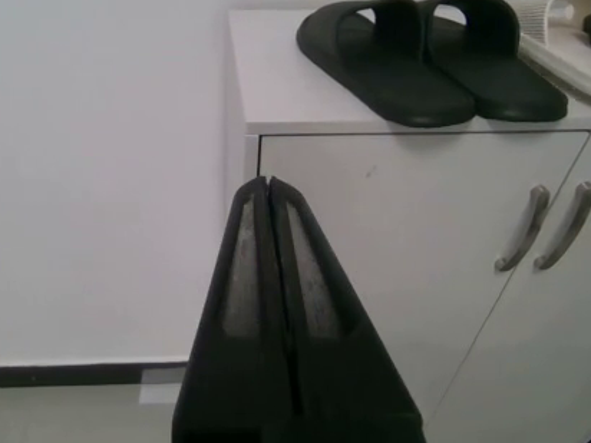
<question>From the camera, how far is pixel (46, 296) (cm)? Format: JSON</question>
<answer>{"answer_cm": 71}</answer>
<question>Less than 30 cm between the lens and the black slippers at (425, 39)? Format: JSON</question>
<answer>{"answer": false}</answer>
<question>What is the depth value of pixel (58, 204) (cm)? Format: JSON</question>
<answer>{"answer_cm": 61}</answer>
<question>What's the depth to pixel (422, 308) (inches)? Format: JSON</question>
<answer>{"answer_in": 18}</answer>
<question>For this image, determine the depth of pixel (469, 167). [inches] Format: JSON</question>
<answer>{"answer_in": 14}</answer>
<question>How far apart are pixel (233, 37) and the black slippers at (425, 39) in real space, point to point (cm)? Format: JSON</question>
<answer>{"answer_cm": 17}</answer>
